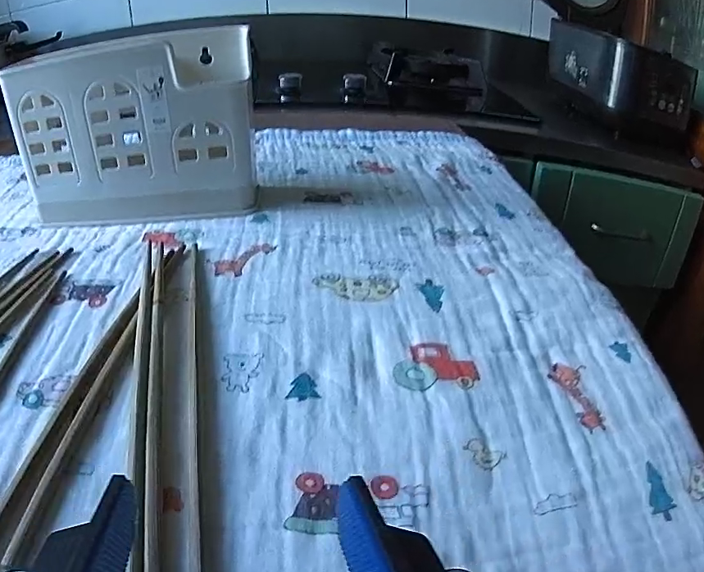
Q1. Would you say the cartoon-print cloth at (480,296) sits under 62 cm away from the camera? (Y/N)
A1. Y

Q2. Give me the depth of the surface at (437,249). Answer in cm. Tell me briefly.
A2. Roughly 36.1 cm from the viewpoint.

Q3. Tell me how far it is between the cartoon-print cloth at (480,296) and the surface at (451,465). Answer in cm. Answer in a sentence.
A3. The distance is about 13.2 cm.

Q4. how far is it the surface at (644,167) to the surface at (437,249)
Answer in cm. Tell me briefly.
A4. Just about 66.6 cm.

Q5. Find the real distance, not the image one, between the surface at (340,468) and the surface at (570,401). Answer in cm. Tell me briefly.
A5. approx 12.9 cm

